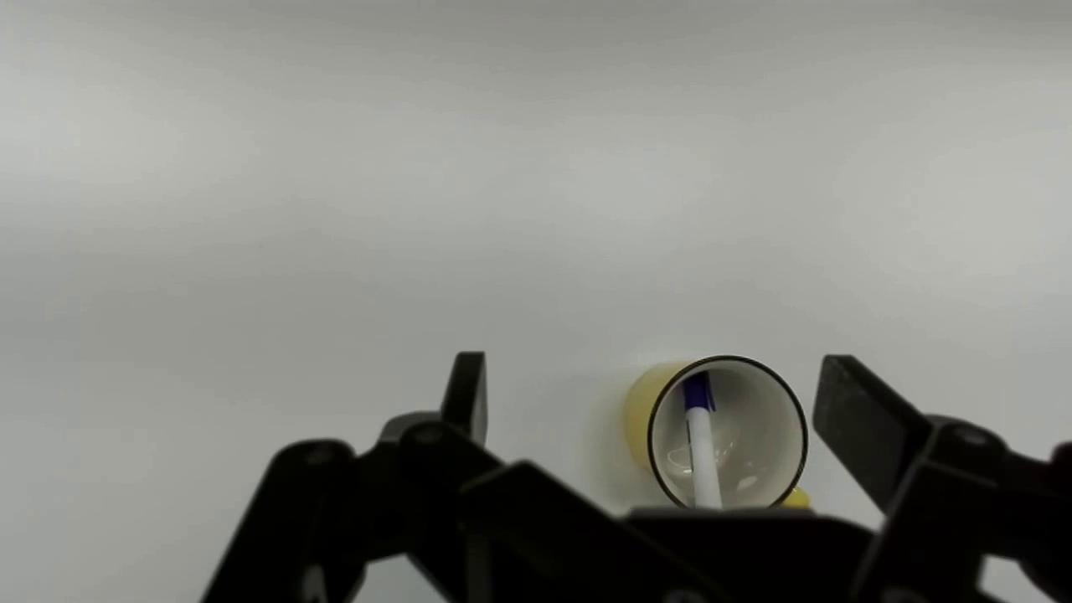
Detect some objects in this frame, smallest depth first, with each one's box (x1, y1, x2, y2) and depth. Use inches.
yellow mug: [625, 355, 809, 508], 15.0 in
white marker: [683, 372, 722, 508], 15.6 in

